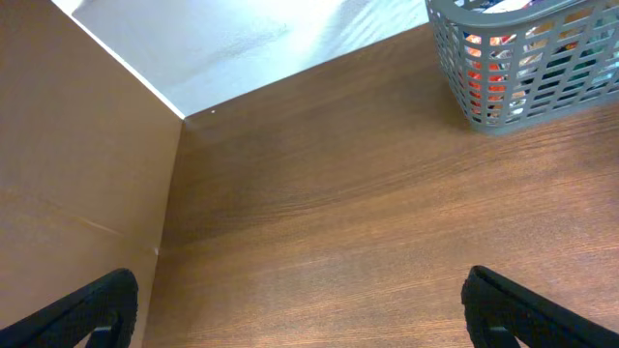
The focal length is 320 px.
Question: What's the remaining forward stroke to the container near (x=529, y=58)?
A) 35cm B) 98cm C) 58cm D) 21cm
Answer: A

Question: by how far is the container above or below the gripper axis in the wrist cam image
A) 3cm down B) 3cm up
Answer: B

Question: Relative to the gripper, how far over to the left or right is the container?
A) 28cm to the right B) 28cm to the left
Answer: A

